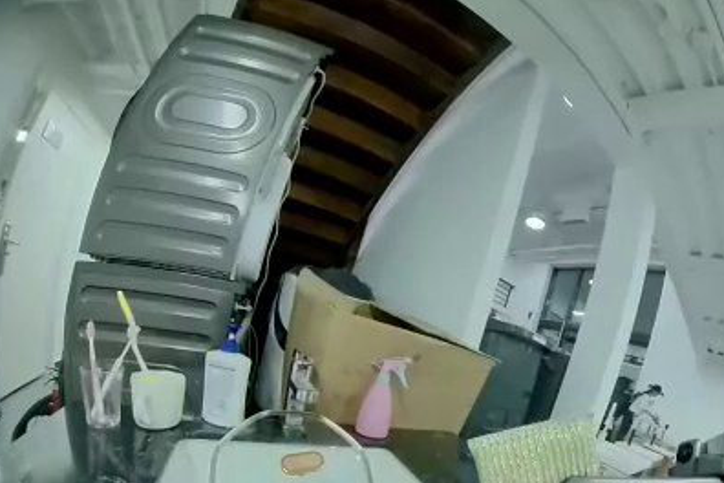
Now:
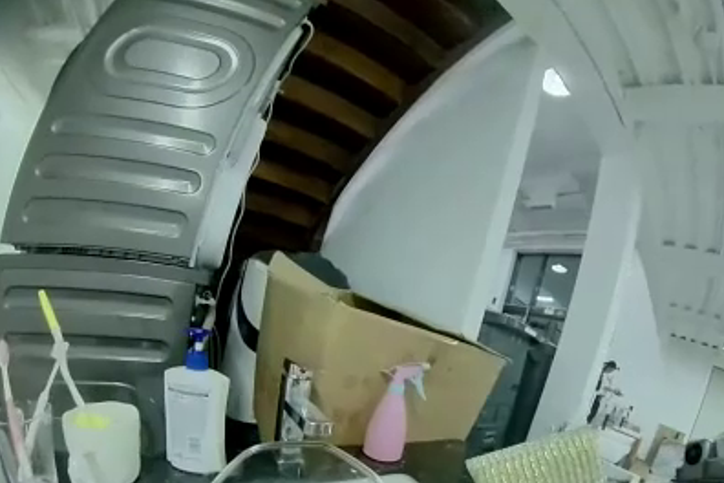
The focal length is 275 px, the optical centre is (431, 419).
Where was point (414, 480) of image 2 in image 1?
[392, 454]
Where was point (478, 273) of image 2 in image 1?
[478, 285]
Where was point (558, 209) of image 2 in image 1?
[591, 223]
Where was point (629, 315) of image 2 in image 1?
[665, 330]
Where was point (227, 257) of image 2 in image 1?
[264, 272]
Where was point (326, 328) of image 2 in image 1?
[328, 327]
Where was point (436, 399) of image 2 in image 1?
[422, 391]
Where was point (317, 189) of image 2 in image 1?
[349, 210]
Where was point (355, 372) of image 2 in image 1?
[350, 363]
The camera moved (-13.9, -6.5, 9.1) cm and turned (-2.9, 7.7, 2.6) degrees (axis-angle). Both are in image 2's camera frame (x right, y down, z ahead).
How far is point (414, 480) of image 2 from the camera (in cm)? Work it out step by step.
Match in image 1: (392, 454)
Lens distortion: small
Corrected for the turn = (392, 454) rotated by (2.9, -7.7, -2.6) degrees = (355, 443)
Parallax in x = 355 - 414 = -59 px
Pixels from centre = 355 - 431 = -76 px
Depth = (focal length * move right - pixels from centre * move ahead) / parallax = (275 * (-13.9) - (-76) * 9.1) / (-59) = (-3822.5 - (-691.6)) / (-59) = -3130.9 / (-59) = 53.1 cm
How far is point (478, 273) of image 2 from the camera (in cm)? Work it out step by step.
Match in image 1: (478, 285)
Lens distortion: too large to triangulate
Depth ≈ 93.1 cm
